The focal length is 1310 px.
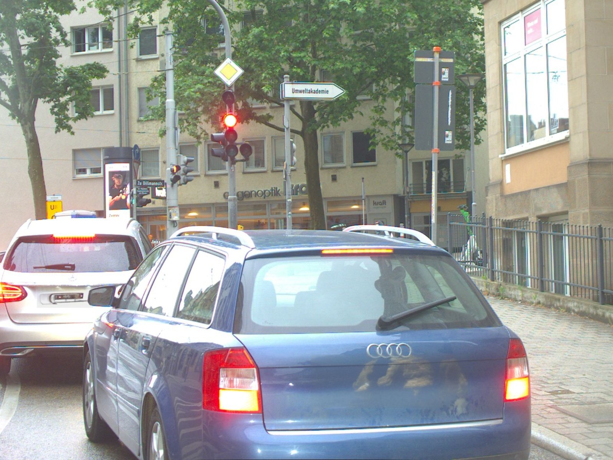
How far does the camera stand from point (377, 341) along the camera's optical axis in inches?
222

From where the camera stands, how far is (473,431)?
18.4 feet

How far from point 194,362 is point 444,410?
1.12 meters

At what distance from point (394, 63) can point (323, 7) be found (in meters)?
5.38

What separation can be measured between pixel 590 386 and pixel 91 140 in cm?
5513

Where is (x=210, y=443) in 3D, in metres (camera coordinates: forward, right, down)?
(5.59, -0.41, 0.90)

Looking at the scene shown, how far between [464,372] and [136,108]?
193ft

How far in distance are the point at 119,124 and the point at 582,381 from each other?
54105 mm

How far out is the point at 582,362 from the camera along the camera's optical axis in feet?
41.0

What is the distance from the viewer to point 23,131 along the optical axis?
65.6 metres

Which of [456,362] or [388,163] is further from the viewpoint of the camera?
[388,163]

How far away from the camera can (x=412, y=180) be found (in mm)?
57898

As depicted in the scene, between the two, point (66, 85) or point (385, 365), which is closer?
point (385, 365)

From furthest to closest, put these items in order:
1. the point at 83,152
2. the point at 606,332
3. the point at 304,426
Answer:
the point at 83,152
the point at 606,332
the point at 304,426

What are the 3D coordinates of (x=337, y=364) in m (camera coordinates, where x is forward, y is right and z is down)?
(5.51, 0.13, 0.56)

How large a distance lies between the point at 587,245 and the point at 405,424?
43.6ft

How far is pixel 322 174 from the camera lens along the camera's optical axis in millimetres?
50538

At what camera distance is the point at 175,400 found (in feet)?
19.5

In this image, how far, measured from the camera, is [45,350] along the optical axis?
11441 millimetres

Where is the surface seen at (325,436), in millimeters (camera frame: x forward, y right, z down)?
(5488, 80, 857)

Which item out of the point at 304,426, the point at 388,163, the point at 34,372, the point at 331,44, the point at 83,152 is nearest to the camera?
the point at 304,426

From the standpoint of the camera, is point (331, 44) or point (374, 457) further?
point (331, 44)

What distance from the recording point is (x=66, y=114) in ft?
212
